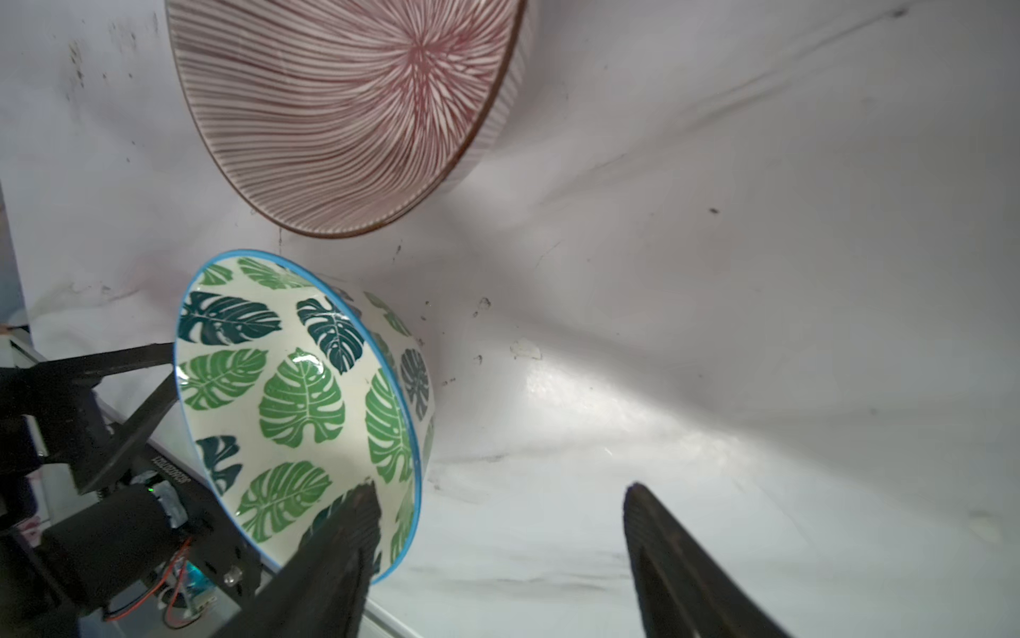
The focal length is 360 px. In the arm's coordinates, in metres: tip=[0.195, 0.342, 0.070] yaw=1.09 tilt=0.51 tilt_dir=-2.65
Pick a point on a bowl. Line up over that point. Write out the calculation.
Bowl: at (348, 100)
Spot straight below the gripper: (551, 410)
Offset right in the image: about -0.076 m
Offset up in the image: about 0.113 m
Image right, in the arm's axes = (cos(yaw), sin(yaw)) = (cos(1.09), sin(1.09)) = (0.462, 0.887)
Image up, in the arm's axes = (-sin(yaw), cos(yaw)) = (-0.887, 0.462)
Move = offset right * image right + offset up * image up = -0.076 * (0.462, 0.887) + 0.113 * (-0.887, 0.462) = (-0.135, -0.015) m
Goal = tip + move = (0.195, 0.342) + (-0.135, -0.015) = (0.060, 0.327) m
Distance to move = sqrt((-0.135)^2 + (-0.015)^2) = 0.136 m
Lined up already (within 0.02 m)? 0.136 >= 0.02, so no
